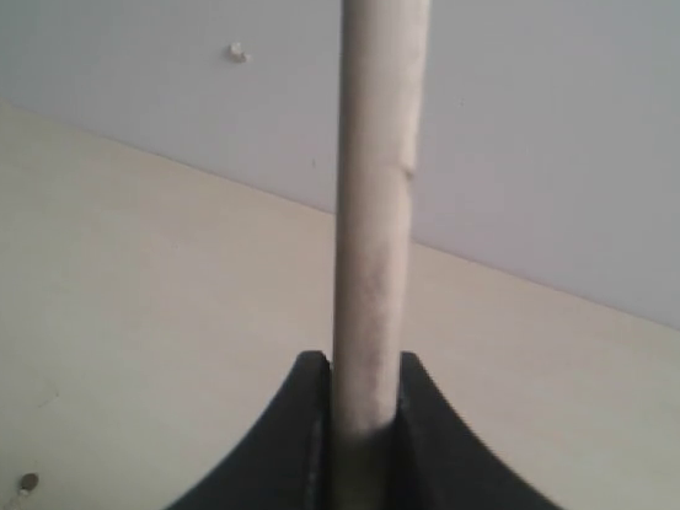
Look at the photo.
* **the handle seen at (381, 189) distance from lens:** 7.7cm.
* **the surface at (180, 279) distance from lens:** 46.0cm.
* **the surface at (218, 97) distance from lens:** 57.7cm.
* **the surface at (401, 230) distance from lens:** 8.0cm.
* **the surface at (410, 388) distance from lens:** 10.0cm.
